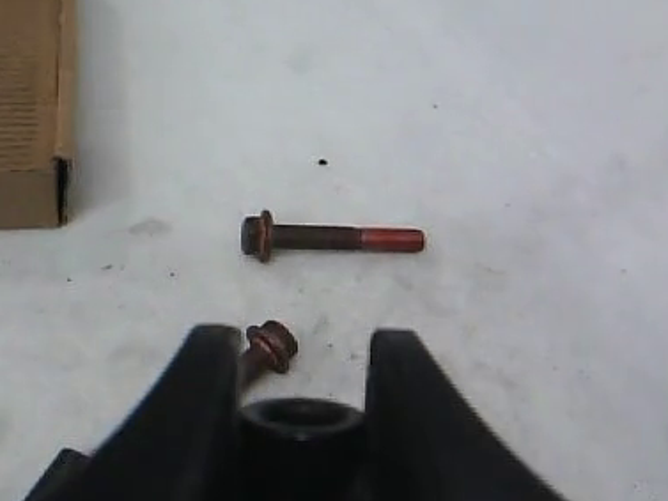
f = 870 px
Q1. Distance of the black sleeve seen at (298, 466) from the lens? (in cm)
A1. About 12.0 cm

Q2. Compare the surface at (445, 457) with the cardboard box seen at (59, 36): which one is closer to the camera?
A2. The surface at (445, 457)

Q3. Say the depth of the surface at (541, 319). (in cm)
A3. About 35.3 cm

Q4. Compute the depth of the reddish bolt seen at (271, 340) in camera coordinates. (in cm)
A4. About 31.0 cm

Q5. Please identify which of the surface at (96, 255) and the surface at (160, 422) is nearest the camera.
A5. The surface at (160, 422)

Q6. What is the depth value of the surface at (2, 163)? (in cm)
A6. About 34.5 cm

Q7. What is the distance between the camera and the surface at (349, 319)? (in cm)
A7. About 33.6 cm

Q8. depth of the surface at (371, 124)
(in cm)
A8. About 39.8 cm

